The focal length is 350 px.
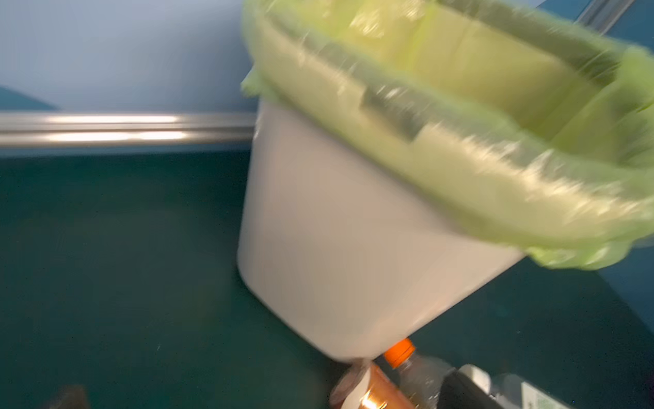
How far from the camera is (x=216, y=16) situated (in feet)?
1.23

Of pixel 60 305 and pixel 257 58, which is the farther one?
pixel 60 305

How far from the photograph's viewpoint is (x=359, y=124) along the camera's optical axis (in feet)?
0.57

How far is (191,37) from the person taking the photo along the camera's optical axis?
1.242ft

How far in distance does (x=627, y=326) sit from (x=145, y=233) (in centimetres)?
68.2

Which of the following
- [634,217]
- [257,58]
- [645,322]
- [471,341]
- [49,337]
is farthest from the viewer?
[645,322]

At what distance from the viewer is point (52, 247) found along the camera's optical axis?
1.113 feet

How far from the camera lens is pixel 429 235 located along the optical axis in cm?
22.2

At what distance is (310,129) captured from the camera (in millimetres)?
218

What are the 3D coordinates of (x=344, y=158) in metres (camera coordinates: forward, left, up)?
(0.218, -0.009, 0.027)

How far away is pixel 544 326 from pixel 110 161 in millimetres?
623

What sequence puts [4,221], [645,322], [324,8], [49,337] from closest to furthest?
[324,8]
[49,337]
[4,221]
[645,322]

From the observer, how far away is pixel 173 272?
377mm

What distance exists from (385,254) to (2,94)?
0.44 m

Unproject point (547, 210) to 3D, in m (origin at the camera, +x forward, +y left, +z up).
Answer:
(0.160, -0.087, -0.001)

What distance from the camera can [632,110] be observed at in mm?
253

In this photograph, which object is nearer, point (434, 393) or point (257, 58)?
point (257, 58)

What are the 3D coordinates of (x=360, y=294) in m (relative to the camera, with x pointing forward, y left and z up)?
(0.296, -0.024, -0.068)

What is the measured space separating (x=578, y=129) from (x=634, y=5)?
0.48 m

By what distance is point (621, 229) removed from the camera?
0.16m

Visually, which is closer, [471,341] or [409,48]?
[409,48]

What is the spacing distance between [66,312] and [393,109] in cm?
35.5

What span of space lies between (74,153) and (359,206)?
0.41 m
